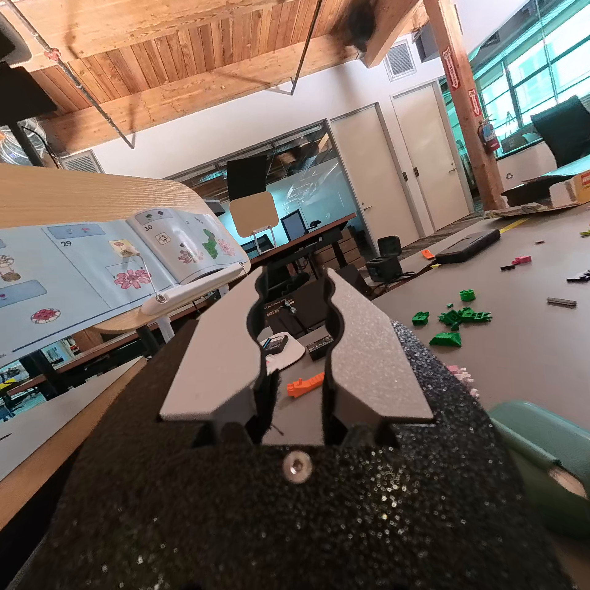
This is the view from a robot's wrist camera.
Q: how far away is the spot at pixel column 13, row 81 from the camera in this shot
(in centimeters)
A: 44.3 centimeters.
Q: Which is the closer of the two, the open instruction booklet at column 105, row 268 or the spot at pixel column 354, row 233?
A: The open instruction booklet at column 105, row 268.
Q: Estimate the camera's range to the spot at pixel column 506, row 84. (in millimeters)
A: 4443 millimeters.
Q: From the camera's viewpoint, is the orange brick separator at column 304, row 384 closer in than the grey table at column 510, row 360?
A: No.
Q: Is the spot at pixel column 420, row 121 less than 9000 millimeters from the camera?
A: Yes.
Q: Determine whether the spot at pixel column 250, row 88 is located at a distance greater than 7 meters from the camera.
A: No.
